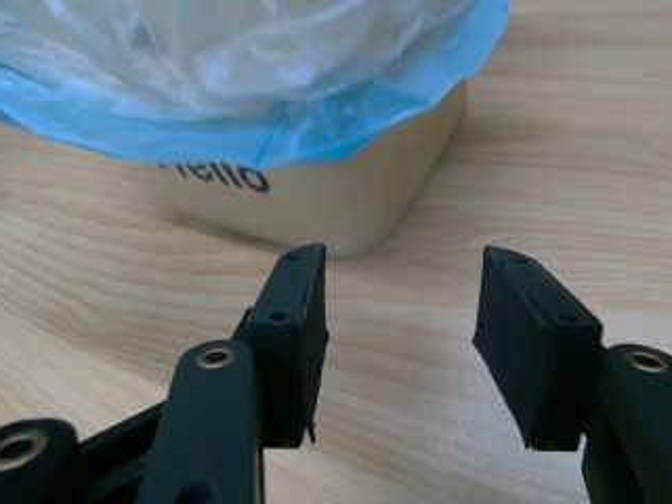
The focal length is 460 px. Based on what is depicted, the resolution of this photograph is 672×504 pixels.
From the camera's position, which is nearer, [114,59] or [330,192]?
[114,59]

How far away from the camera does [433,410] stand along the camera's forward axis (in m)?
0.153

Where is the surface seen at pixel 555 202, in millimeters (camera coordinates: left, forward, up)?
(-97, 195, 22)

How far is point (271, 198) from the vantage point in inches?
7.59

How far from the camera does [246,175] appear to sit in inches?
7.46

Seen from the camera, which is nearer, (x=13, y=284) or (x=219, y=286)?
(x=219, y=286)

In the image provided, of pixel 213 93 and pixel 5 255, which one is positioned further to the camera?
pixel 5 255

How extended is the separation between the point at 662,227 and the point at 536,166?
6.1 centimetres

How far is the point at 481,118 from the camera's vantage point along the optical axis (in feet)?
0.808

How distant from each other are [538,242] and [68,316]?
22.2cm

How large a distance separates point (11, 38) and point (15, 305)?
5.75 inches

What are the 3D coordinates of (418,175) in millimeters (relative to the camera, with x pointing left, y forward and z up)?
(-39, 211, 36)

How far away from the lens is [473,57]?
0.482 feet

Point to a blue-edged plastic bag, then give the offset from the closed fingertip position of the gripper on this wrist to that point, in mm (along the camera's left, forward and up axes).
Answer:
(236, 72), offset (40, 2, 51)

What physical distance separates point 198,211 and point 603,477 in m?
0.213

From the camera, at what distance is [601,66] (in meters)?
0.250

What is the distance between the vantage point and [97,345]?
0.212 meters

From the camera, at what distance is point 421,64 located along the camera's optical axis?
5.42 inches
